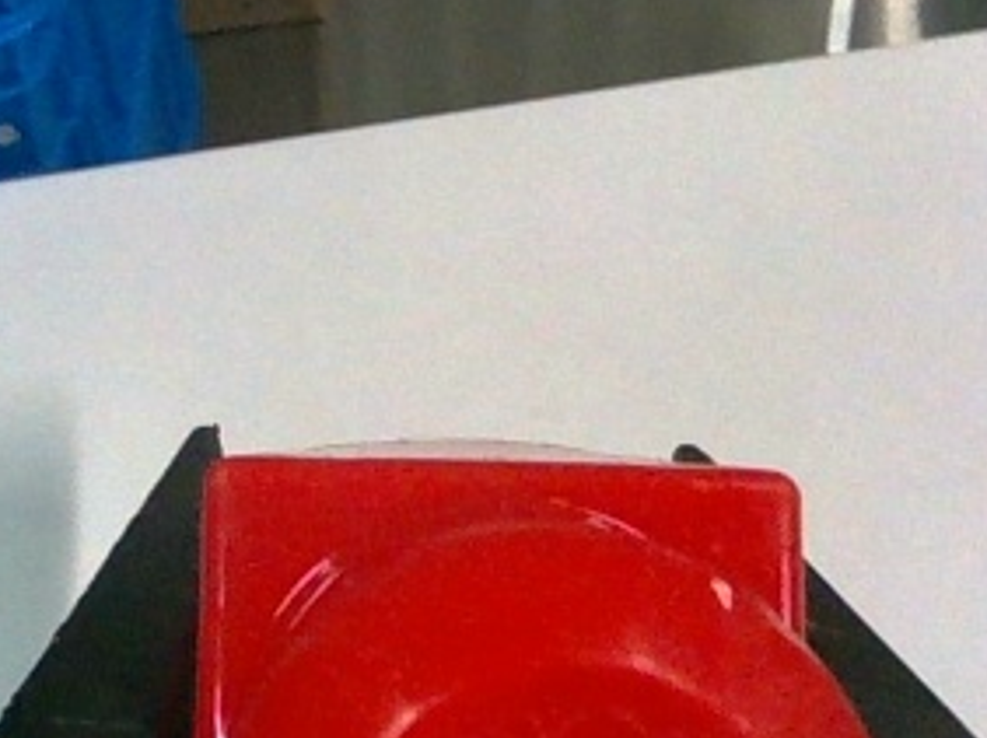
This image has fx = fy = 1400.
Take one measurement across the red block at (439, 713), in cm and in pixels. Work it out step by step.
Actual size ≈ 3.2 cm
Edges: (197, 713), (859, 713)
Size in pixels = 859 - 197 = 662 px
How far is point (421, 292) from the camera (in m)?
0.487
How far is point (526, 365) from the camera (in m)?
0.460
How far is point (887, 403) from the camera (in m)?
0.437
